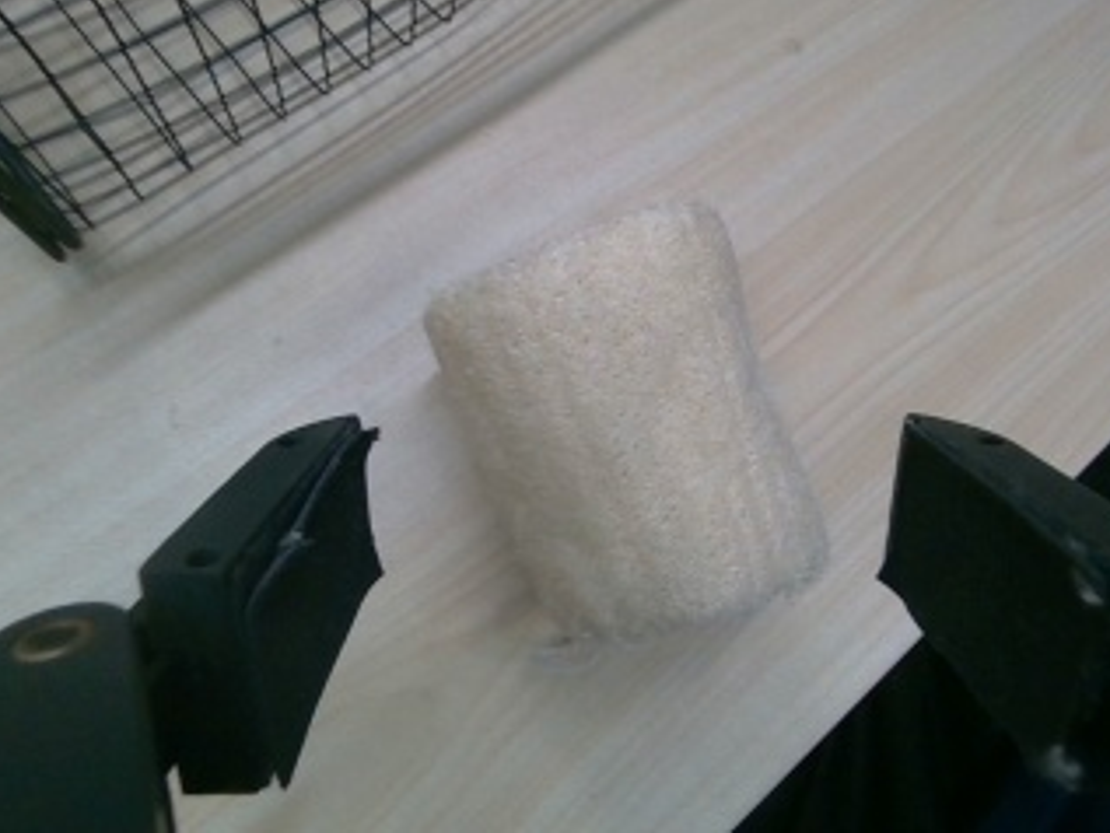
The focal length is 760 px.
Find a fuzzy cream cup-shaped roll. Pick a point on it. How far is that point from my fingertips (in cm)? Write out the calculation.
Where the fingertips would meet: pixel (621, 463), depth ≈ 11.4 cm
Fuzzy cream cup-shaped roll: pixel (635, 460), depth ≈ 13.3 cm
Ahead = object depth - fingertip depth = 13.3 - 11.4 = 1.9 cm
Right of the fingertips ≈ 0.4 cm
Down from the fingertips ≈ 0.1 cm
Total distance = √(ahead² + right² + down²) = √(1.9² + 0.4² + 0.1²) = 1.9 cm
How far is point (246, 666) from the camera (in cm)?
6.8
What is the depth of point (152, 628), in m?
0.07
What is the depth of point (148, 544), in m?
0.17
